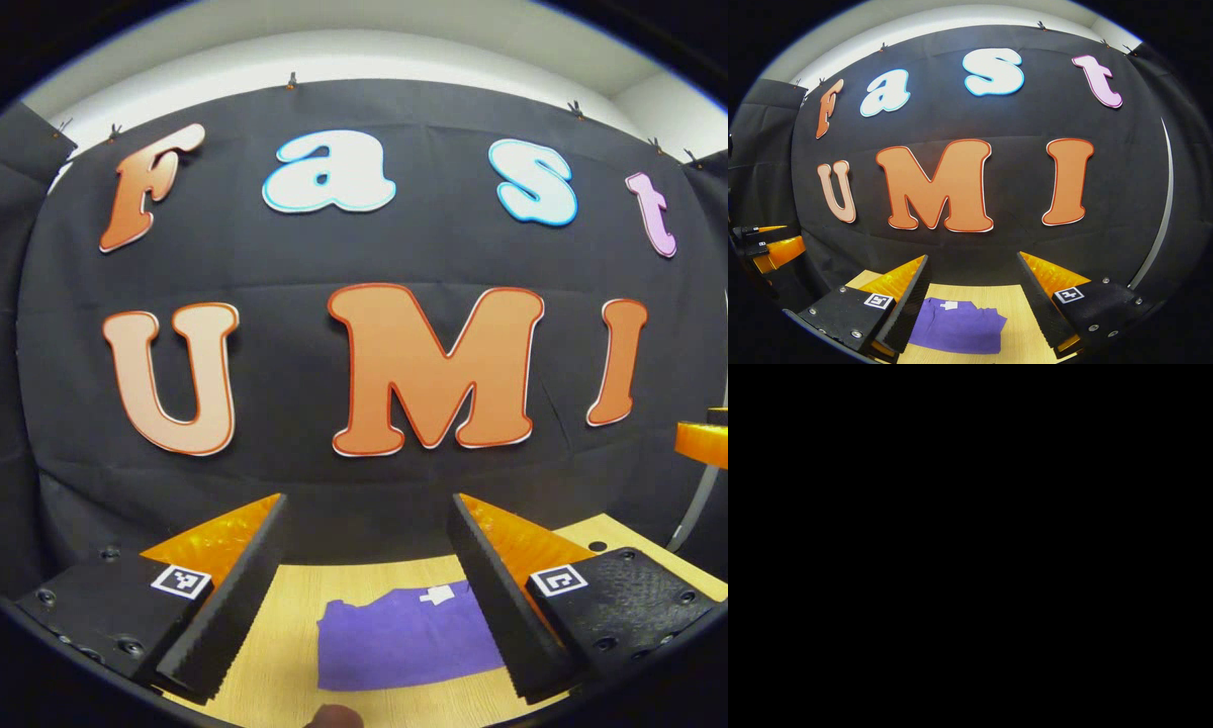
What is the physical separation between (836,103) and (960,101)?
538 mm

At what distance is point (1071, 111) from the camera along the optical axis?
0.39m

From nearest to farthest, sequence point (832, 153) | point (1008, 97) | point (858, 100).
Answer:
point (1008, 97) < point (858, 100) < point (832, 153)

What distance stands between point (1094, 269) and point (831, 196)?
1234mm

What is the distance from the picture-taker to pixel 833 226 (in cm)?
57.5

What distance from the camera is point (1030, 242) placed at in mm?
511

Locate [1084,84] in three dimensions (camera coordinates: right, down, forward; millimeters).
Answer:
(368, -358, 358)

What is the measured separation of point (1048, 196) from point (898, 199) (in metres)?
0.45

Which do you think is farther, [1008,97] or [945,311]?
[945,311]

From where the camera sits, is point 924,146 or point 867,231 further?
point 867,231

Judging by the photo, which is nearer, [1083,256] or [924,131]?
[924,131]

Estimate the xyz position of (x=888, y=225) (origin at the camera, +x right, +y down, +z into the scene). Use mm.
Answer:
(-290, 175, 537)

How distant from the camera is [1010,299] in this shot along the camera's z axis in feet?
1.71

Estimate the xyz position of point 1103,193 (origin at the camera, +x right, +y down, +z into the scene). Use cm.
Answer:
(44.5, 3.7, 43.6)

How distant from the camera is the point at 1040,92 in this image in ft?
1.28

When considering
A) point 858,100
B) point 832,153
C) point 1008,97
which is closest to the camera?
point 1008,97

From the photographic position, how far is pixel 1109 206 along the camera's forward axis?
0.45 m

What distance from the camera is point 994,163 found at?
44.3 centimetres

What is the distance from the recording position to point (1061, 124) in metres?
0.40

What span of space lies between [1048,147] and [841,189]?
727 mm

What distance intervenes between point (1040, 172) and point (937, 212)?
327mm

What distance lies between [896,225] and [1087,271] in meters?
0.87

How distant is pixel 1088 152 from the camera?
0.41m
